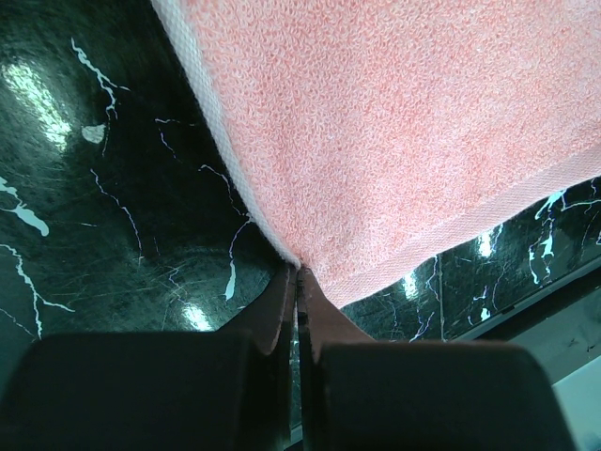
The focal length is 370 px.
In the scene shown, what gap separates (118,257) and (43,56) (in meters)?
0.062

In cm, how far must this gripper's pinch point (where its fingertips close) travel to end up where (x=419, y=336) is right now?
11.3

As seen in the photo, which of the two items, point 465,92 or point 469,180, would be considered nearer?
point 465,92

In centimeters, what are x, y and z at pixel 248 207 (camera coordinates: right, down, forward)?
(-1.9, -0.8, 12.8)

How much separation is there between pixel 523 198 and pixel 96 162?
179mm

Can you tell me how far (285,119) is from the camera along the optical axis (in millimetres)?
114

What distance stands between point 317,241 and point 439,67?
7.5 centimetres

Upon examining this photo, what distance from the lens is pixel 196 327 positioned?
0.152 m

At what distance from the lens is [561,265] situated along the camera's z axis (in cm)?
24.3

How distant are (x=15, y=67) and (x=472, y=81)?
14.0 centimetres

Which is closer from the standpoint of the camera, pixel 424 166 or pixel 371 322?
pixel 424 166

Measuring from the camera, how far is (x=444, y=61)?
4.87 inches

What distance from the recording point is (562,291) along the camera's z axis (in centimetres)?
26.3

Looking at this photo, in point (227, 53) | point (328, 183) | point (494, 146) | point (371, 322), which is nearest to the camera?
point (227, 53)

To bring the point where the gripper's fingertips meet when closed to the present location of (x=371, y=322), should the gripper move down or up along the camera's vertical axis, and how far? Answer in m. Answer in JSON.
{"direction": "down", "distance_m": 0.031}

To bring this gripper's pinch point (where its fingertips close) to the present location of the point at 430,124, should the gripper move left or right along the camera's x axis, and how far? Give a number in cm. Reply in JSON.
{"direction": "right", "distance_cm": 4.9}

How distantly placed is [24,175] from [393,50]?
0.377 ft

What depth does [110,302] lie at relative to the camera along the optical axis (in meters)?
0.131

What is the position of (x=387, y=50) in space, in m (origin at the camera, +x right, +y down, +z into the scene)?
(0.027, -0.056, 0.114)

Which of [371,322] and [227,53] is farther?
[371,322]

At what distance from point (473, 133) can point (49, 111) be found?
0.470ft

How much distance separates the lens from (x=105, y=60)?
0.309ft

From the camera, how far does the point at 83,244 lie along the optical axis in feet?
0.383

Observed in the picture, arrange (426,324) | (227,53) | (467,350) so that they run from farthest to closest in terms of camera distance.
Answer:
(426,324) → (227,53) → (467,350)

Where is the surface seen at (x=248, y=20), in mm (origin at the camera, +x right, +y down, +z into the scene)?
(-14, -56, 97)

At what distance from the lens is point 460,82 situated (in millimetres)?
130

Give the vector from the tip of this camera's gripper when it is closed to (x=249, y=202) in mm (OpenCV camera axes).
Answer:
(-16, -28, -24)
